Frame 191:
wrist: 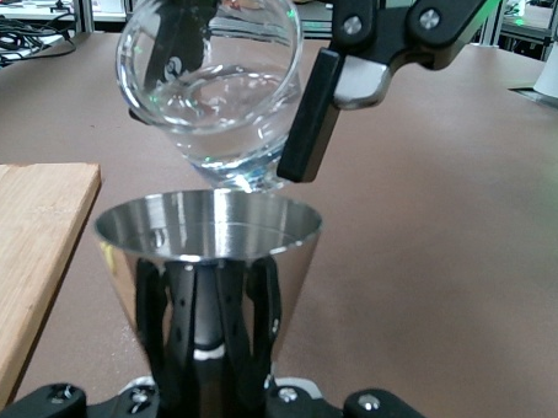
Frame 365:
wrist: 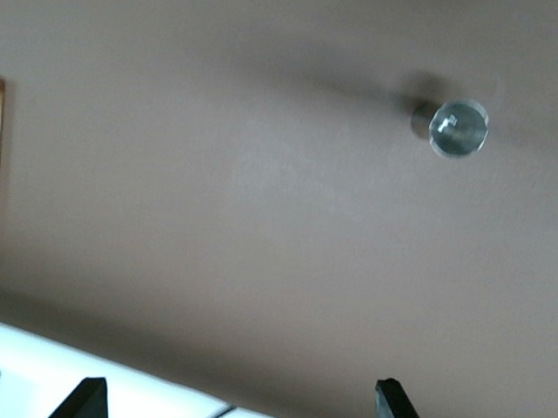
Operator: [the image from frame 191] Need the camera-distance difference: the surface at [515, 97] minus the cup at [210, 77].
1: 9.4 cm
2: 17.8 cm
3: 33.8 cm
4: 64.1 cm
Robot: 4
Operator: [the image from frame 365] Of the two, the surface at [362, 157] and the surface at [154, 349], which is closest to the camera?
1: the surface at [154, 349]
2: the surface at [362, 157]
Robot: 2
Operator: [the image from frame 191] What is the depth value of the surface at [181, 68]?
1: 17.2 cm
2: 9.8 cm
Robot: 1
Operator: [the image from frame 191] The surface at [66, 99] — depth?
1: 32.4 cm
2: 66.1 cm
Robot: 2
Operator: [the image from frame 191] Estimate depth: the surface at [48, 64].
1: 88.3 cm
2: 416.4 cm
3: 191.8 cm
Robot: 1
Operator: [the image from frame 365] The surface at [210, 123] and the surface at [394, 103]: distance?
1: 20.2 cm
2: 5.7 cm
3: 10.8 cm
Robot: 1
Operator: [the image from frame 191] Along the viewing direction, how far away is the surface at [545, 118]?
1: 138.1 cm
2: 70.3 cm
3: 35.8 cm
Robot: 2
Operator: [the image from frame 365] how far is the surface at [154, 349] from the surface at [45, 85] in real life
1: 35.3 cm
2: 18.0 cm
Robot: 1
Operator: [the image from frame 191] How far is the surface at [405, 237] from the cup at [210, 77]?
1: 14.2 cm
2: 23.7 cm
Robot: 2
